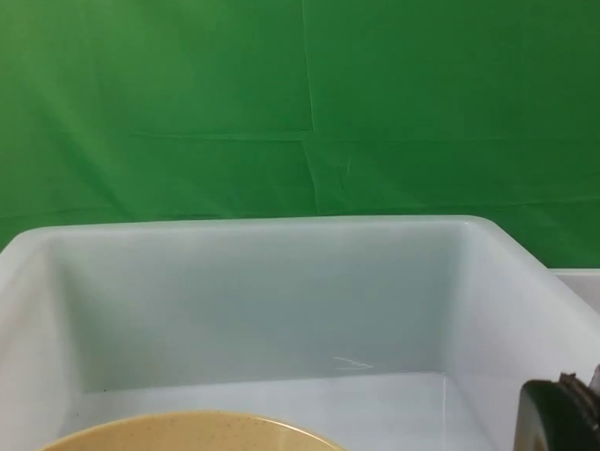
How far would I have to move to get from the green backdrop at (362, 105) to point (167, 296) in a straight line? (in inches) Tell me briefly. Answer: Going straight from the green backdrop at (362, 105) to point (167, 296) covers 9.1 in.
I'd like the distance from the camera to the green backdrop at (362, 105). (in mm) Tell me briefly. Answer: Relative to the camera, the green backdrop at (362, 105) sits at a depth of 599 mm.
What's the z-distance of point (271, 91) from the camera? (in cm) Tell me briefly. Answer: The range from the camera to point (271, 91) is 59.4 cm.
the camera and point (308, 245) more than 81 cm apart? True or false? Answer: False
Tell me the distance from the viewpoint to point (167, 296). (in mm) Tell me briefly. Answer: In camera coordinates, point (167, 296) has a depth of 597 mm.
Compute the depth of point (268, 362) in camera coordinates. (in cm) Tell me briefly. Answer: The estimated depth of point (268, 362) from the camera is 62.2 cm.
